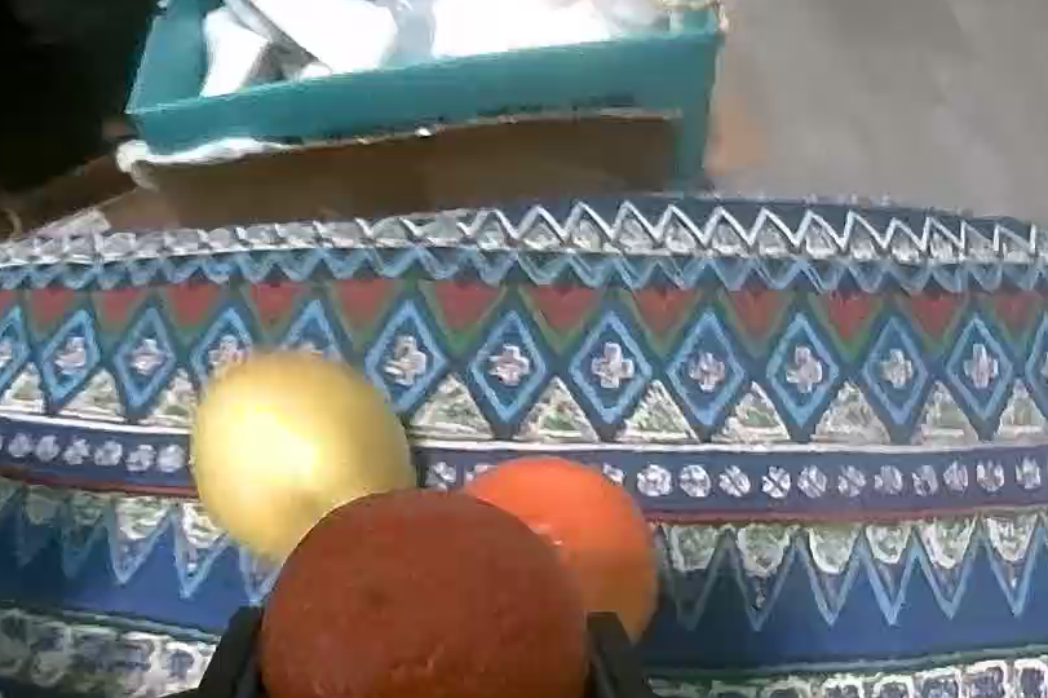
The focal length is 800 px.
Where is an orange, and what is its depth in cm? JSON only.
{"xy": [560, 498], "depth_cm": 21.3}
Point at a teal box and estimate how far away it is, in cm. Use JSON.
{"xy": [653, 71], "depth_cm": 40.5}
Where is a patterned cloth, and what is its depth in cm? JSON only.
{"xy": [897, 445], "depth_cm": 24.6}
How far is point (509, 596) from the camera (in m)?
0.094
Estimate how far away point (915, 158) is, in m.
0.785
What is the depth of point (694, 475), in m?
0.259
